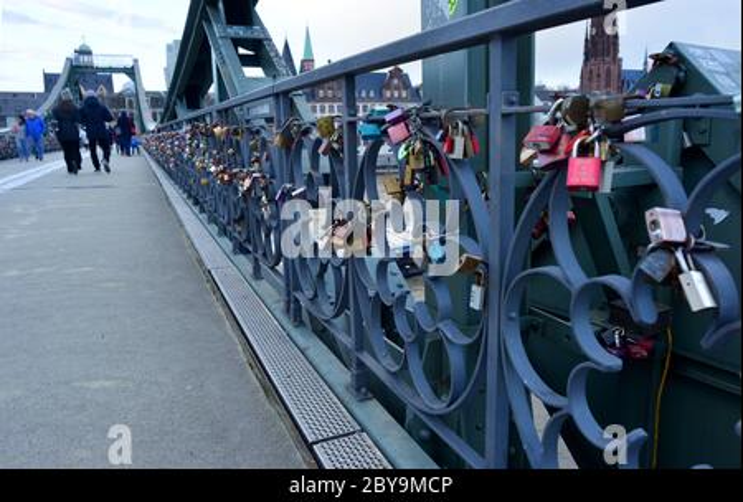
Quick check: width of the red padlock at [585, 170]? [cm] 5.4 cm
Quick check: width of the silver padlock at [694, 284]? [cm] 3.9 cm
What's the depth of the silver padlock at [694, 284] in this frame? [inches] 48.3 in
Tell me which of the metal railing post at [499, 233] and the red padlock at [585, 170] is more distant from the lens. the metal railing post
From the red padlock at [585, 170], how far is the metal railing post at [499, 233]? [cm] 31.0 cm
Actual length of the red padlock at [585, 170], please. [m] 0.088 m
